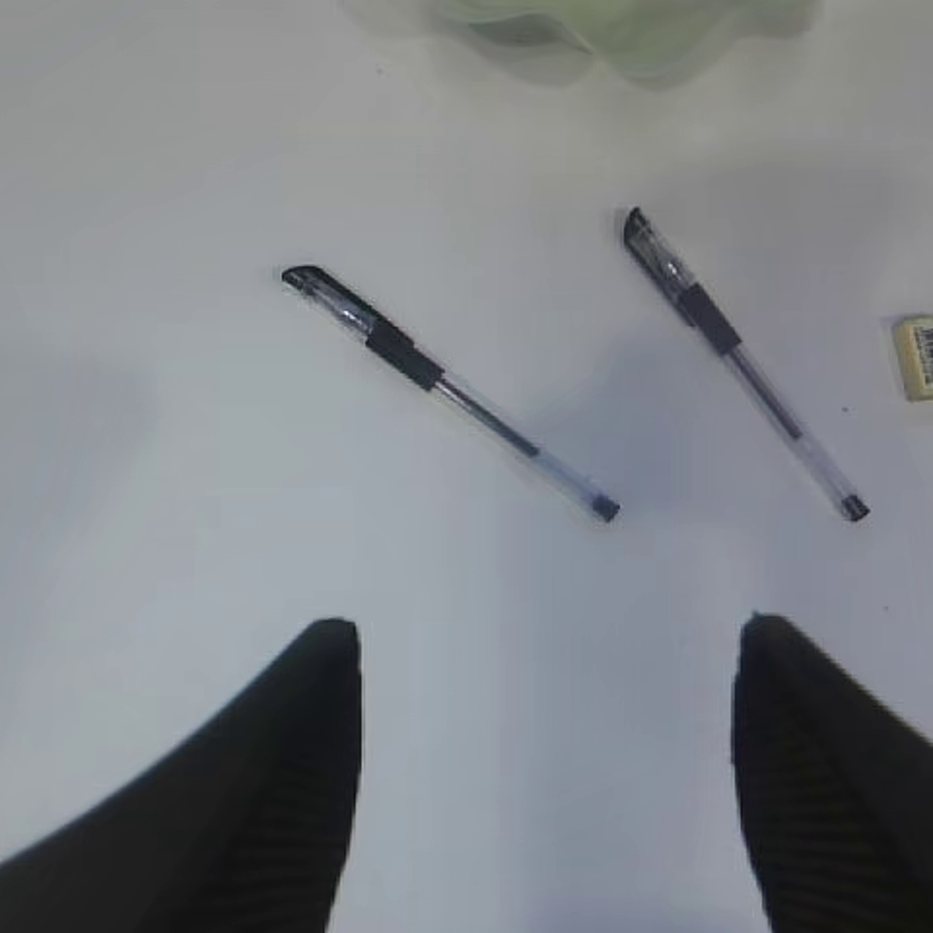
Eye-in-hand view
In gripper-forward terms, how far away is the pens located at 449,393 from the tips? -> 0.235m.
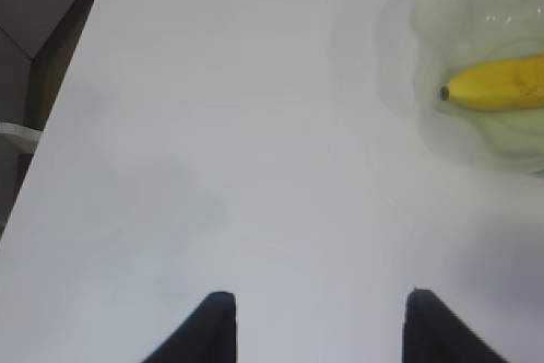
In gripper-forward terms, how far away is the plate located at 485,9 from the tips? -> 0.370m.
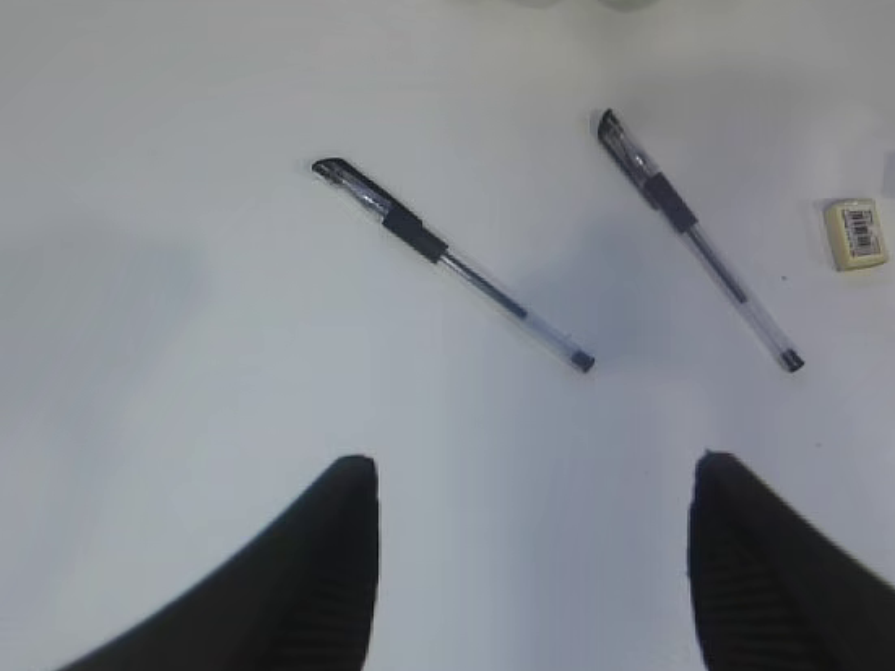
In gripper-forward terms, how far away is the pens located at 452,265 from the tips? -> 0.235m.
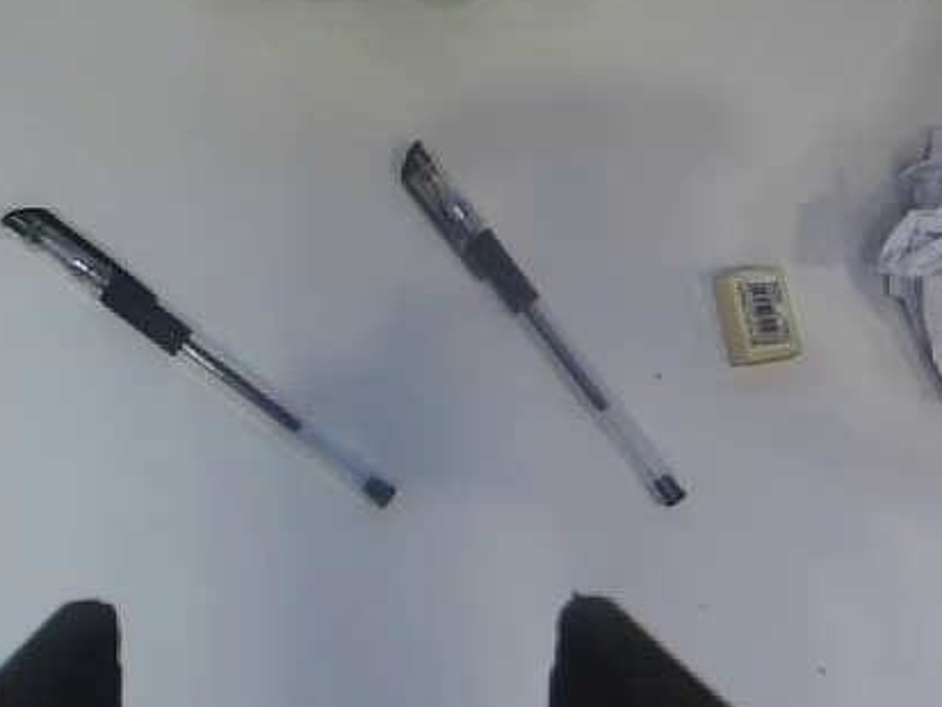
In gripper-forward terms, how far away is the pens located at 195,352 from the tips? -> 0.235m.
